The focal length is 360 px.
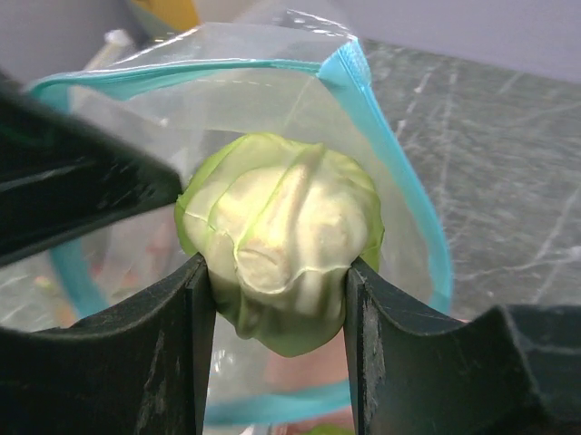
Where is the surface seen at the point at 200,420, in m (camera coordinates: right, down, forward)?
(-0.030, 0.064, 0.110)

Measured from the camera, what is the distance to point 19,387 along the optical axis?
0.041m

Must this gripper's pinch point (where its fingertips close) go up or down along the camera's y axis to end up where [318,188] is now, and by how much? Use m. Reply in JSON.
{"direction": "up", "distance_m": 0.026}

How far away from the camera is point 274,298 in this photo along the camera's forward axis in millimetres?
114

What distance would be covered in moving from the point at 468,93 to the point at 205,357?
1.737 ft

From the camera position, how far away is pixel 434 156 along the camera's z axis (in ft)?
1.513

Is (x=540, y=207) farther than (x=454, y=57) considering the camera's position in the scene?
No

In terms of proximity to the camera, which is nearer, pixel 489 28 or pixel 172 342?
pixel 172 342

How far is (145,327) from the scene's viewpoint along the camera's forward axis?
0.226 ft

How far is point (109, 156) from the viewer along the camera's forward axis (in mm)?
129

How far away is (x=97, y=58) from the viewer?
0.324 metres

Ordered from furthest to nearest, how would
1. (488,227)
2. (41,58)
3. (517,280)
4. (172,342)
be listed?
(41,58) > (488,227) > (517,280) > (172,342)

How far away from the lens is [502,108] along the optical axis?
491 millimetres

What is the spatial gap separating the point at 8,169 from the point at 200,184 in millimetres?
60

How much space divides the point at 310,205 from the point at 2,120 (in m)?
0.099

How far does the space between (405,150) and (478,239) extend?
0.484 feet

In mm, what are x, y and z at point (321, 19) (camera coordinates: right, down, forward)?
(42, -335, 606)

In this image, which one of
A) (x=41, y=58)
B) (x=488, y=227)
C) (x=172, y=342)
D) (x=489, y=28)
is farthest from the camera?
(x=41, y=58)

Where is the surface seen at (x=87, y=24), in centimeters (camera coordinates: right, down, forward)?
(-35.1, -31.8, 59.0)

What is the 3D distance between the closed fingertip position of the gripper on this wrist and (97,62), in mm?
294

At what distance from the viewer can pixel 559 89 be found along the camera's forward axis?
49.7cm

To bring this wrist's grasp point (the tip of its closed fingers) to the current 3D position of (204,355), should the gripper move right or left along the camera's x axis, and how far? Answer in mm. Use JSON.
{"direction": "left", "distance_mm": 27}

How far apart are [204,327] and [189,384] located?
20 mm

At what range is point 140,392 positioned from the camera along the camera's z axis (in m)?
0.067

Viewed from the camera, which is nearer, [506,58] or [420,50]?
[506,58]

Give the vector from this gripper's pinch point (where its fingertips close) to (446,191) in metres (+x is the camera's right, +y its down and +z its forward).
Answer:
(0.184, -0.045, 0.284)
